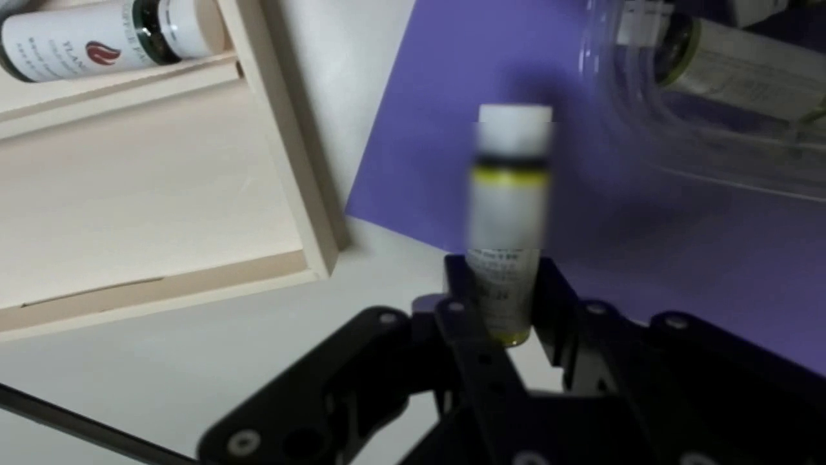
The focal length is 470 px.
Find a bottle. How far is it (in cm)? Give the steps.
Pixel: (508, 173)
Edges: (470, 222), (543, 227)
Span in pixels = √((543 − 470)² + (227 − 222)²) = 73 px
Real span ≈ 2.3 cm
Distance = focal length × real span ÷ span in pixels = 470 × 2.3 ÷ 73 = 14.8 cm
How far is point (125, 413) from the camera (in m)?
0.278
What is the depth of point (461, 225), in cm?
21.9
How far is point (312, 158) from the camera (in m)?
0.207
